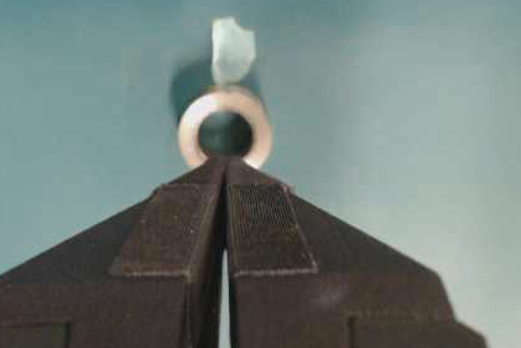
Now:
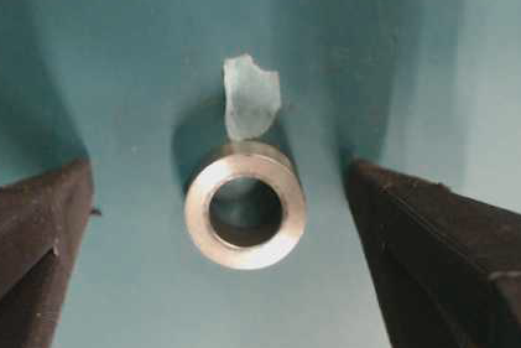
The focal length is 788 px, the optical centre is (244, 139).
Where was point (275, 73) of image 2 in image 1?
[252, 32]
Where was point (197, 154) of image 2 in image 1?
[189, 93]
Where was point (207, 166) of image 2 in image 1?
[197, 100]
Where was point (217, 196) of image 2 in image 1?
[203, 124]
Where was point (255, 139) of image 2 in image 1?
[235, 82]
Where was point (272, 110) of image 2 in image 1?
[249, 60]
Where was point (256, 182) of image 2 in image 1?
[234, 115]
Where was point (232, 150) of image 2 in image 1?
[216, 90]
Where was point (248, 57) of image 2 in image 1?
[231, 19]
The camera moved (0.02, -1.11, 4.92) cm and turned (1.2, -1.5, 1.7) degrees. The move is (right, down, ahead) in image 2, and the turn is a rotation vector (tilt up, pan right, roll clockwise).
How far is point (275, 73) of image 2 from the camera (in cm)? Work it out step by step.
Same point in image 1: (252, 32)
Lens distortion: small
With the camera's turn undone = (252, 32) rotated by (-1.2, 1.5, -1.7) degrees = (270, 48)
Shift in y = 48 − 73 = -25 px
Pixels from centre = 48 − 139 = -91 px
Depth = (focal length × move down − pixels from centre × move ahead) ÷ shift = (788 × (-1.11) − (-91) × 4.92) ÷ (-25) = (-874.68 − (-447.72)) ÷ (-25) = -426.96 ÷ (-25) = 17.1 cm
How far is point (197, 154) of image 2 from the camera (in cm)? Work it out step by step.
Same point in image 1: (189, 93)
Lens distortion: small
With the camera's turn undone = (189, 93) rotated by (-1.2, 1.5, -1.7) degrees = (209, 111)
Shift in y = 111 − 154 = -43 px
Pixels from centre = 111 − 139 = -28 px
Depth = (focal length × move down − pixels from centre × move ahead) ÷ shift = (788 × (-1.11) − (-28) × 4.92) ÷ (-43) = (-874.68 − (-137.76)) ÷ (-43) = -736.92 ÷ (-43) = 17.1 cm
